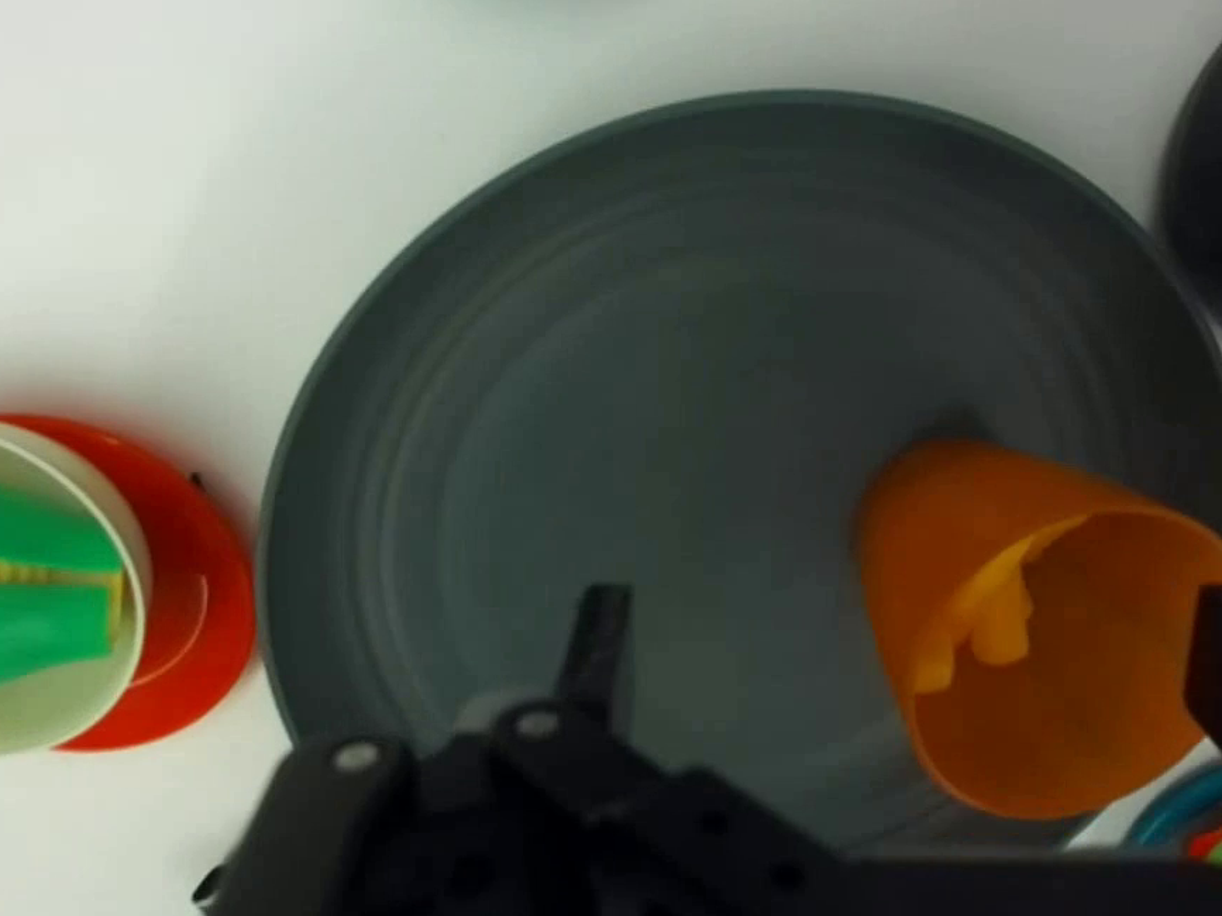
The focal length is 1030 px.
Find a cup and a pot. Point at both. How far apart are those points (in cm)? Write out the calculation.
Cup: pixel (950, 540), depth ≈ 22.9 cm
Pot: pixel (1218, 216), depth ≈ 23.8 cm
Difference in the image plane ≈ 9.8 cm
Depth difference = 23.8 - 22.9 = 0.9 cm
Straight-line distance = sqrt(difference in the image plane^2 + depth difference^2) = sqrt(9.8^2 + 0.9^2) = 9.8 cm
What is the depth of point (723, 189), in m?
0.244
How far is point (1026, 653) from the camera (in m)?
0.268
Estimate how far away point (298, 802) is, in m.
0.101
